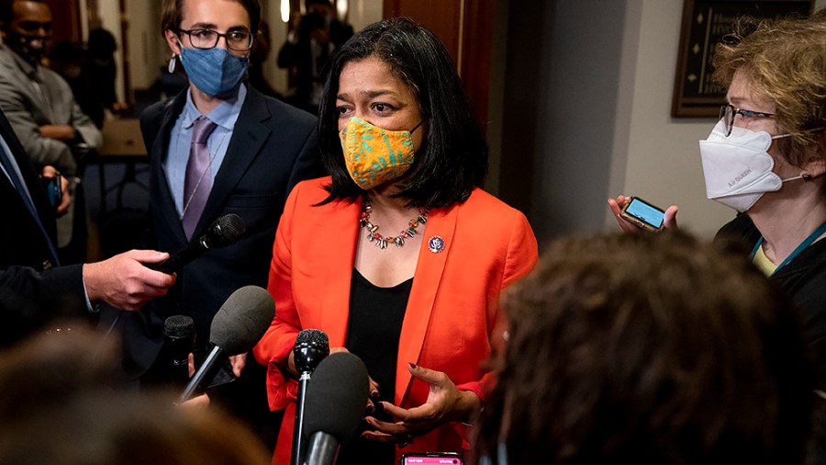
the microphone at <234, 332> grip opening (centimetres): 6
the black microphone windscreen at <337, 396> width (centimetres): 6
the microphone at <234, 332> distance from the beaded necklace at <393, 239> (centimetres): 44
